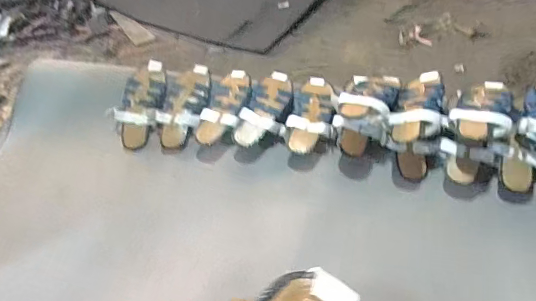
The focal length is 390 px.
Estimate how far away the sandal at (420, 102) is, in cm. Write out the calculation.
Endpoints: (421, 73), (421, 139)
Actual span ~ 13.7 cm
Apparent span = 139 - 73 = 66 px
Depth = focal length * actual span / apparent span = 390 * 13.7 / 66 = 81.0 cm
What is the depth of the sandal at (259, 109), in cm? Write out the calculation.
Endpoints: (274, 70), (250, 146)
Actual span ~ 18.6 cm
Apparent span = sqrt((274 - 250)**2 + (146 - 70)**2) = 80 px
Depth = focal length * actual span / apparent span = 390 * 18.6 / 80 = 90.7 cm
